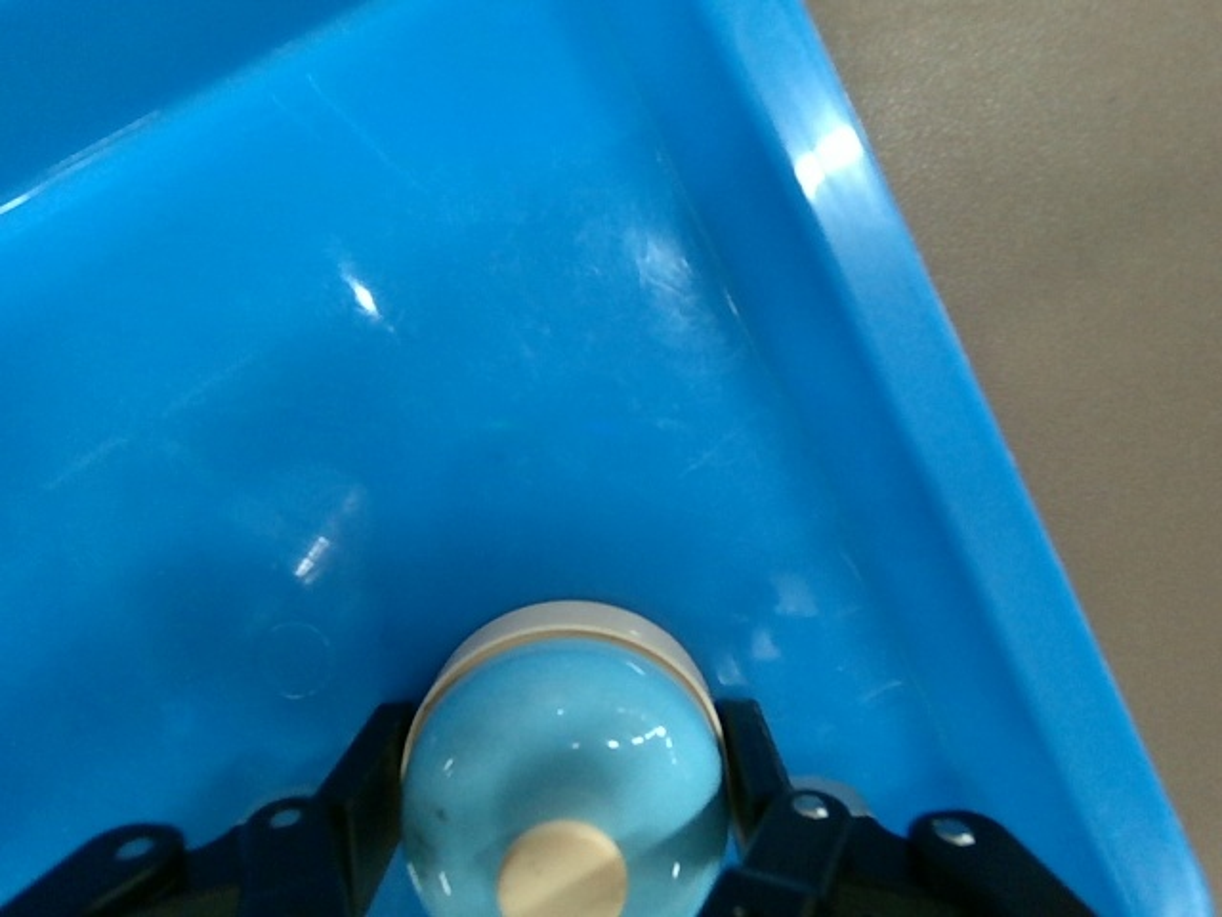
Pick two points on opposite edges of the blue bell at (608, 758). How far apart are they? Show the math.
Physical span ≈ 5.6 cm
Endpoints: (403, 758), (724, 758)
Span in pixels = 724 - 403 = 321 px
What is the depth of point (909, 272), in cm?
11.8
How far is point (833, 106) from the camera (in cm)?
11.6
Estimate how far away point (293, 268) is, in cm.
14.9
